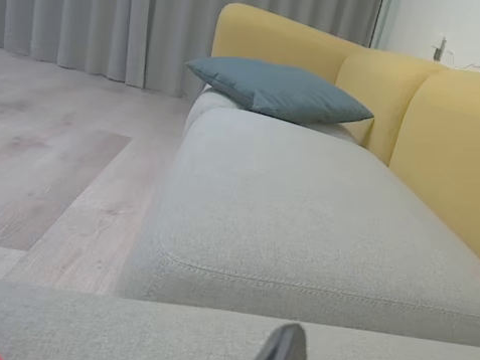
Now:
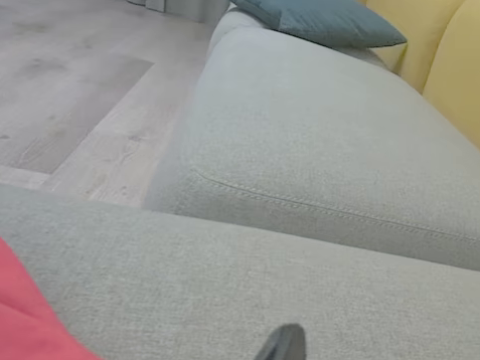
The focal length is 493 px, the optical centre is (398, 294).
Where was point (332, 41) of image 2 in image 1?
[303, 118]
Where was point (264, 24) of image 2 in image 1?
[238, 104]
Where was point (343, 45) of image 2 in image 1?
[313, 122]
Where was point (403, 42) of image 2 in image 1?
[369, 117]
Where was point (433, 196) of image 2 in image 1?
[391, 269]
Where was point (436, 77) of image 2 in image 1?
[400, 150]
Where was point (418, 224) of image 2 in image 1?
[377, 296]
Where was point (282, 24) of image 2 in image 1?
[255, 104]
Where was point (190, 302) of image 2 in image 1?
out of view
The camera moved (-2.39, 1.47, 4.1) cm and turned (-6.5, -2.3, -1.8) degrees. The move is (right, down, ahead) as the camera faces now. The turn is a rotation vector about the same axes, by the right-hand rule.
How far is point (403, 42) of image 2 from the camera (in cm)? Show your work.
In image 1: (369, 117)
Lens distortion: small
With the camera's turn undone = (369, 117) rotated by (6.5, 2.3, 1.8) degrees = (395, 51)
Shift in y = 51 - 42 = 9 px, too small to triangulate
Depth by eye ~ 166.6 cm
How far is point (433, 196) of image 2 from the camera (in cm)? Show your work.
In image 1: (391, 269)
Lens distortion: small
With the camera's turn undone = (391, 269) rotated by (6.5, 2.3, 1.8) degrees = (413, 212)
Shift in x = 413 - 433 = -20 px
Pixels from centre = 413 - 398 = 15 px
Depth = (focal length * move right - pixels from centre * move ahead) / shift = (493 * (-2.39) - 15 * 4.1) / (-20) = (-1178.27 - 61.5) / (-20) = -1239.77 / (-20) = 62.0 cm
